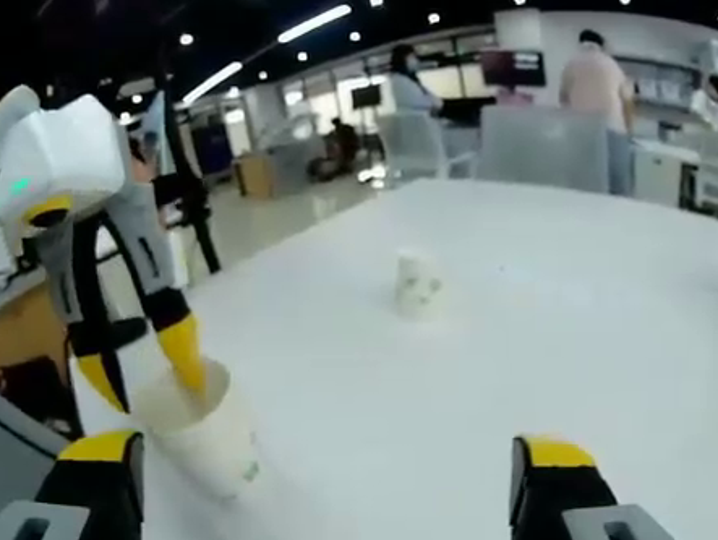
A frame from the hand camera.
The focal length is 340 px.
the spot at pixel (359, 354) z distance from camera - 0.38 m
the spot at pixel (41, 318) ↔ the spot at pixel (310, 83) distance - 5.62 m
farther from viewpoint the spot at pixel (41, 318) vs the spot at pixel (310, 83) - the spot at pixel (310, 83)
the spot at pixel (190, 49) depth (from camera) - 3.87 m
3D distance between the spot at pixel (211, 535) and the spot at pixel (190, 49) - 5.57 m
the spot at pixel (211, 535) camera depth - 0.19 m
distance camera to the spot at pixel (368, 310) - 0.46 m
